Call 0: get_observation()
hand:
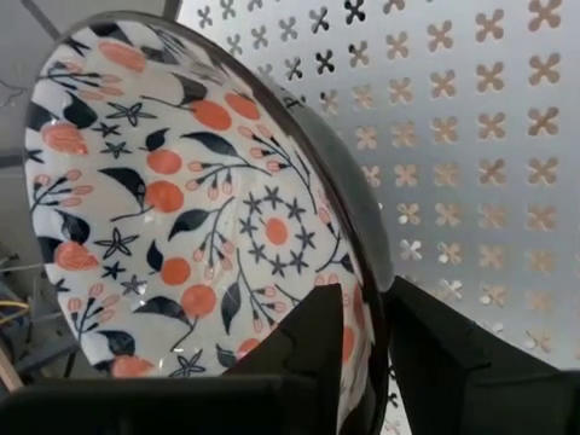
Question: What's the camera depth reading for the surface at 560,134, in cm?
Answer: 18.7cm

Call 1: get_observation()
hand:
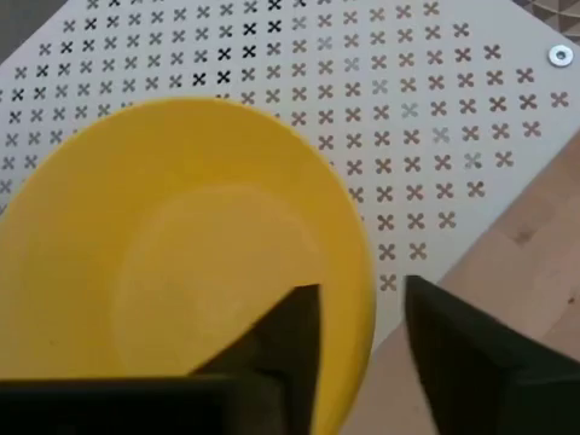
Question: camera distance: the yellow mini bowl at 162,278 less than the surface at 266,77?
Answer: Yes

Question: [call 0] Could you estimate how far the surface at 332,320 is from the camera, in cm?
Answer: 7.8cm

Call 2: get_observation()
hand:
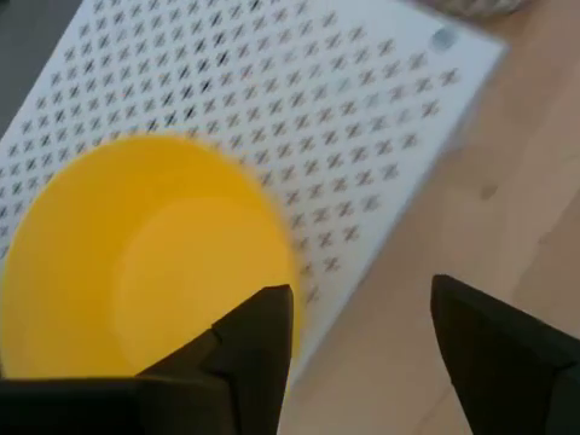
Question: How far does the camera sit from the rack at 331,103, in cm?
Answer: 17.7cm

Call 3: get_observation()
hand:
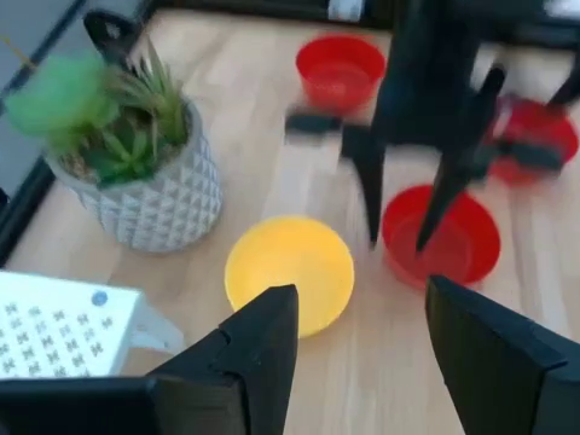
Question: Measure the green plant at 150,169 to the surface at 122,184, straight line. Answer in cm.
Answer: 2.4cm

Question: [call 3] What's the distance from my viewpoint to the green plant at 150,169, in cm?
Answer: 32.8cm

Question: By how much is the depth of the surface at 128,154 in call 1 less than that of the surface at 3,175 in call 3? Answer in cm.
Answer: 142.3cm

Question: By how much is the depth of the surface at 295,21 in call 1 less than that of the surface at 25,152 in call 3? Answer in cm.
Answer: 143.8cm

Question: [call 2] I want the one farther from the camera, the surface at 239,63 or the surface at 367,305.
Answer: The surface at 367,305

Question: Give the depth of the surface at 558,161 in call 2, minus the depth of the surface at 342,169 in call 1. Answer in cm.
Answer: 11.2cm

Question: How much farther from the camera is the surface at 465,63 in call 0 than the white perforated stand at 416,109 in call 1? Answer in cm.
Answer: 5.4cm

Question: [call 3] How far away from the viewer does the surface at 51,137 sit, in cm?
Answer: 32.5cm

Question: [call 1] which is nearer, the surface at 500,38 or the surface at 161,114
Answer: The surface at 161,114

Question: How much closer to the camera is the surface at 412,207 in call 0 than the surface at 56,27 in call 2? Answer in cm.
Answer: 136.2cm

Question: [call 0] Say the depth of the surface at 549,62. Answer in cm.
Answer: 18.1cm

